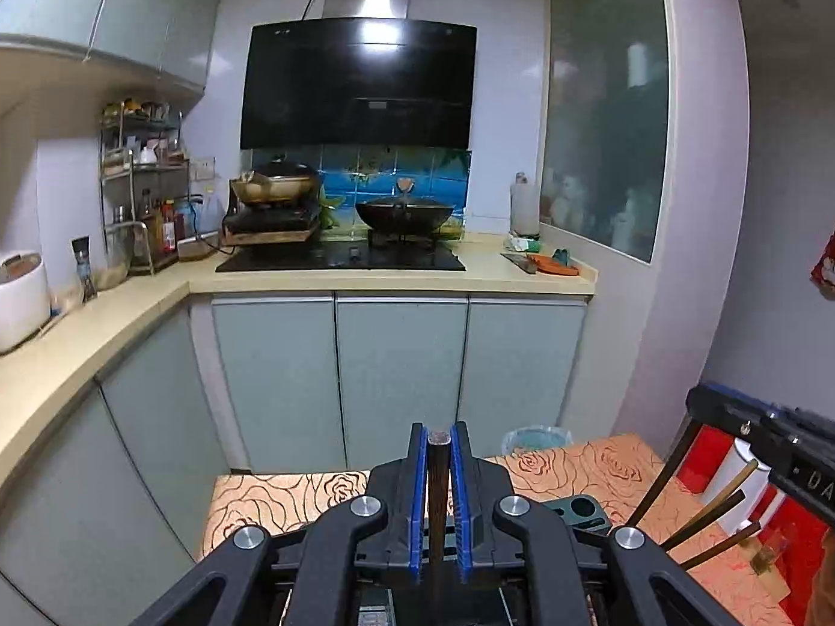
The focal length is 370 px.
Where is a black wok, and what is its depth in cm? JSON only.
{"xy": [398, 215], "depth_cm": 102.1}
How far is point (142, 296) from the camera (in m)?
0.735
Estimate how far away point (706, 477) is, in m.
0.714
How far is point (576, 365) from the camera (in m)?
1.155
